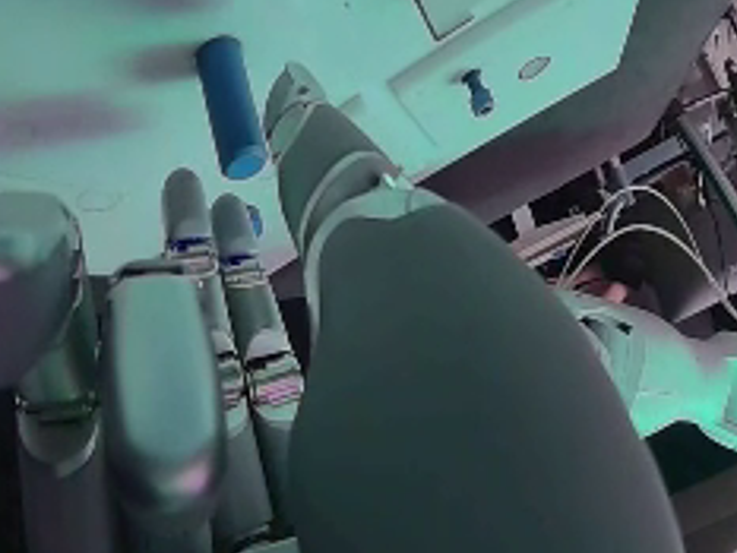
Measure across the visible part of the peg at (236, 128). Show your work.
Real span ≈ 4.2 cm
Edge pixels: (215, 39), (248, 178)
Apparent span = √((248 − 215)² + (178 − 39)²) = 143 px
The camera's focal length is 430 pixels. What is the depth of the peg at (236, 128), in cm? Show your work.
Depth = focal length × real span / apparent span = 430 × 4.2 / 143 = 12.6 cm
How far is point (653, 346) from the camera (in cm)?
34.5
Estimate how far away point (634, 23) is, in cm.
24.5
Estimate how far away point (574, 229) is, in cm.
148.0
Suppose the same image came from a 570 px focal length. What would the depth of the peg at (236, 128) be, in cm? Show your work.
Depth = focal length × real span / apparent span = 570 × 4.2 / 143 = 16.7 cm
